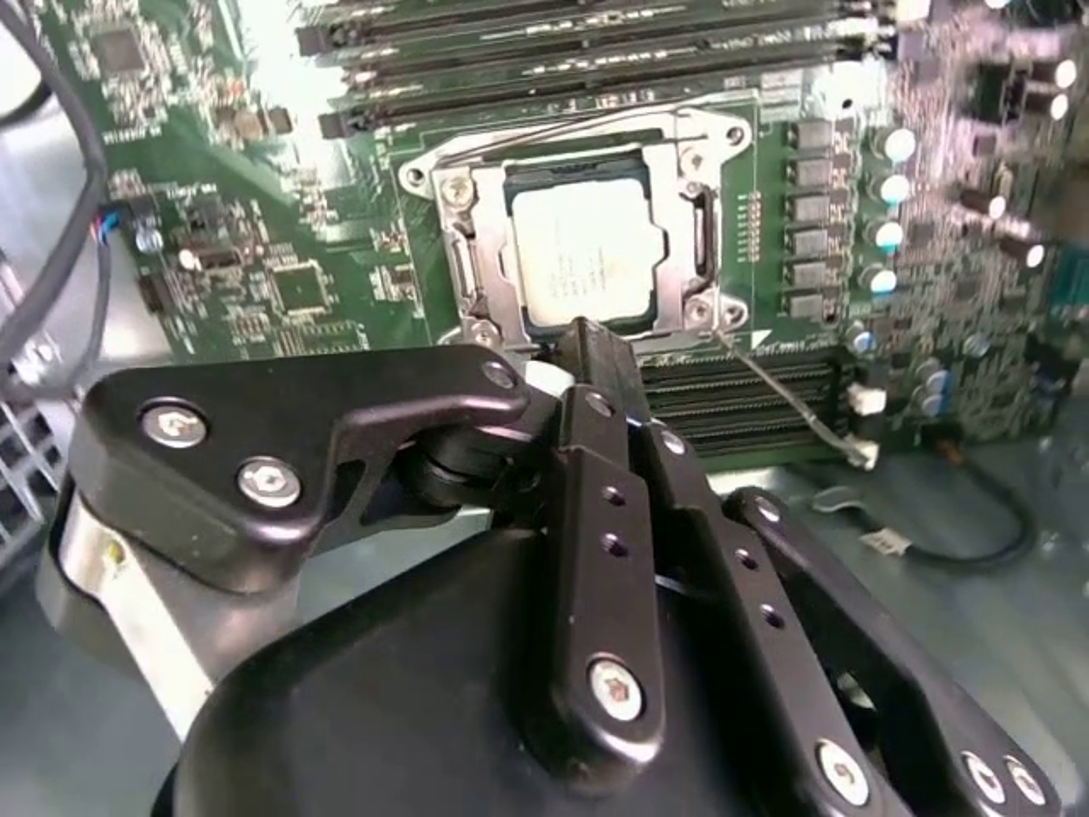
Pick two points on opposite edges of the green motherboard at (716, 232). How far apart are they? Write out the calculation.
True size ≈ 28.4 cm
Edge pixels: (125, 232), (1043, 232)
Apparent size = 1043 - 125 = 918 px
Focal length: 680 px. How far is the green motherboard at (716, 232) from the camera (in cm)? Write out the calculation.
Distance from the camera = focal length * true size / apparent size = 680 * 28.4 / 918 = 21.0 cm
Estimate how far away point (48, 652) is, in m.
0.218
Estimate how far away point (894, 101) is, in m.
0.189
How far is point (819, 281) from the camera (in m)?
0.209
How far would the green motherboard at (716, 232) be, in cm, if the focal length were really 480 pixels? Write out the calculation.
Distance from the camera = focal length * true size / apparent size = 480 * 28.4 / 918 = 14.8 cm
